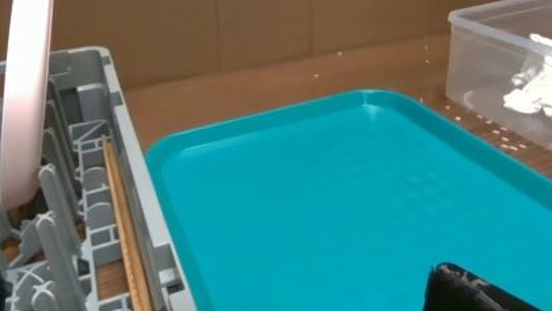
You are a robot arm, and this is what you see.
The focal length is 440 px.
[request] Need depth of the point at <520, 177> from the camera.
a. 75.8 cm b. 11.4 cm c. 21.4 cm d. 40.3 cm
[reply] d
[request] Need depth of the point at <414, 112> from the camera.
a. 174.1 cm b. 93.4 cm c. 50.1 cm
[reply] c
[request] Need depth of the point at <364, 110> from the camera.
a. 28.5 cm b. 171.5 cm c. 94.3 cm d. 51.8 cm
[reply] d
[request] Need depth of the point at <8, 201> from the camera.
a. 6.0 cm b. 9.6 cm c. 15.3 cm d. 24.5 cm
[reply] d
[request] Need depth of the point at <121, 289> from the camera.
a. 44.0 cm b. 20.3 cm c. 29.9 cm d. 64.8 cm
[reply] c
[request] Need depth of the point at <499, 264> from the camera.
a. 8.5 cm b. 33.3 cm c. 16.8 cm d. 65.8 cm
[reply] b
